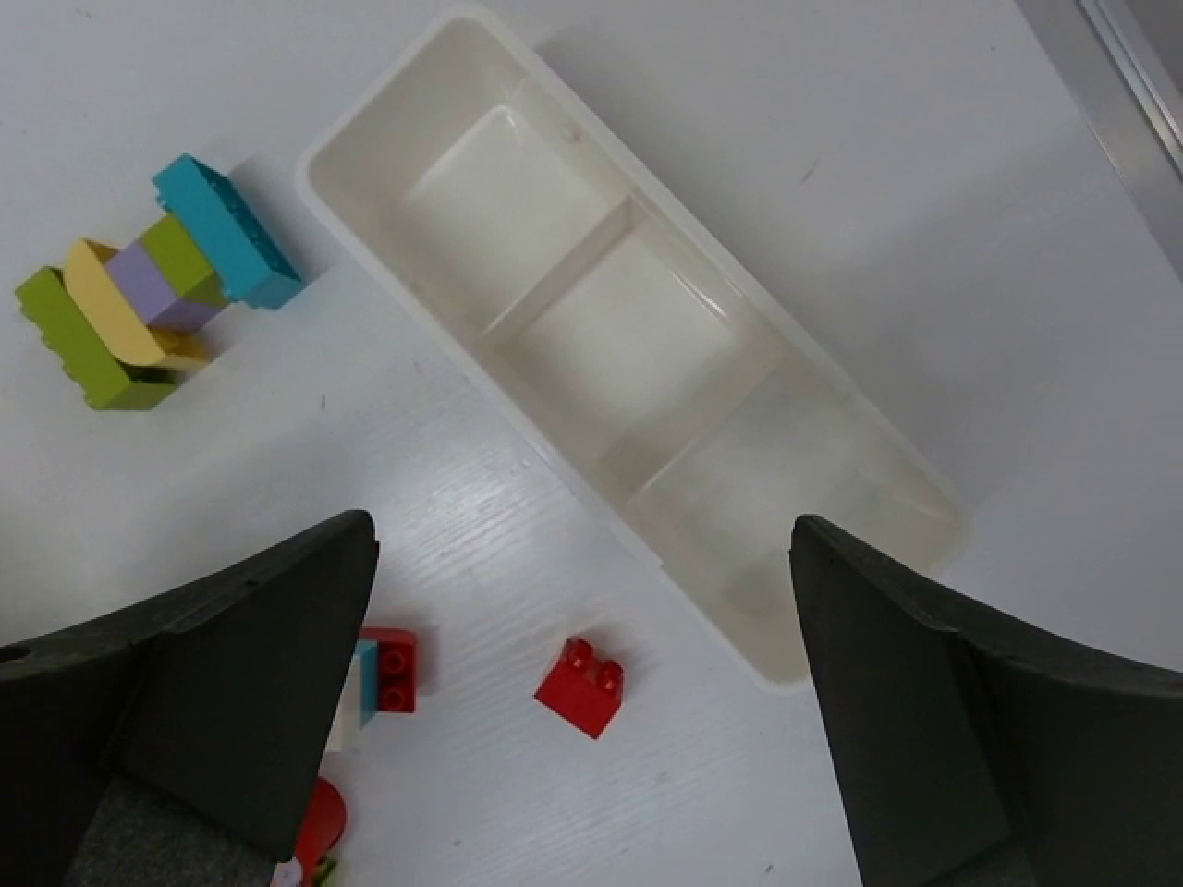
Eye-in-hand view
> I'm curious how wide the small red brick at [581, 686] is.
approx. 3 cm
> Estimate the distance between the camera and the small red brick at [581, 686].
approx. 29 cm
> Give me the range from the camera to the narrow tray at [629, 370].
approx. 32 cm
